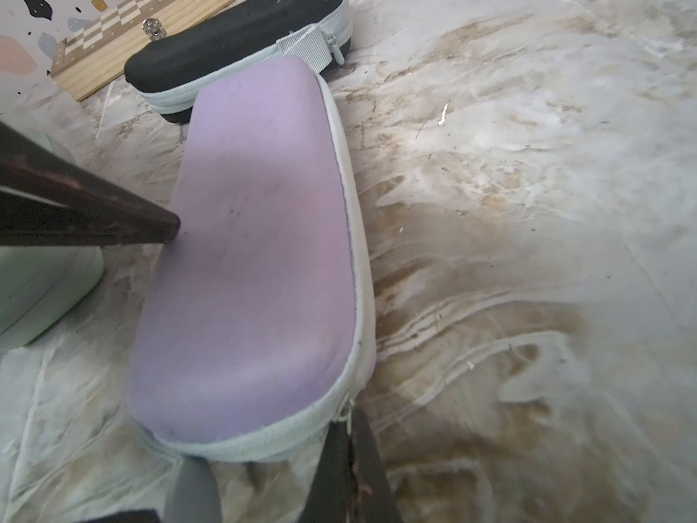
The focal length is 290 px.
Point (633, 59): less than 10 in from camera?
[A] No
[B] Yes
[B]
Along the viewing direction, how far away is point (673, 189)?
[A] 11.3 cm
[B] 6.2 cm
[A]
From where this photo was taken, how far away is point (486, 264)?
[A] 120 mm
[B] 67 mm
[A]
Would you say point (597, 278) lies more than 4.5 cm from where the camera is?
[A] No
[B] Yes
[B]
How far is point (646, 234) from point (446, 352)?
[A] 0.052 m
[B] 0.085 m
[B]
